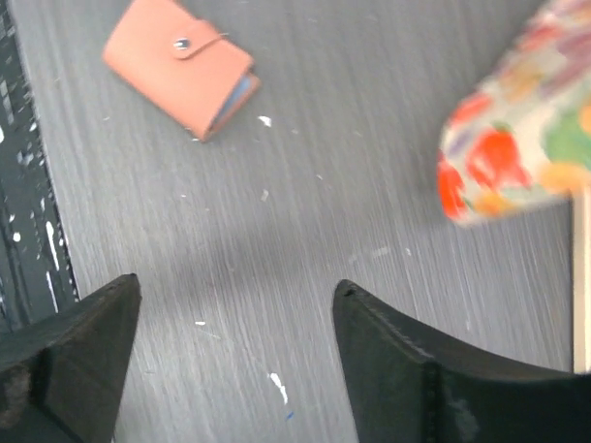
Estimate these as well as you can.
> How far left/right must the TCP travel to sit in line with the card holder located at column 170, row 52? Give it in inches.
left 2.2
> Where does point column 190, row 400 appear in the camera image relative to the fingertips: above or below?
below
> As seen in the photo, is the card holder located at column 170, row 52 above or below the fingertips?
above
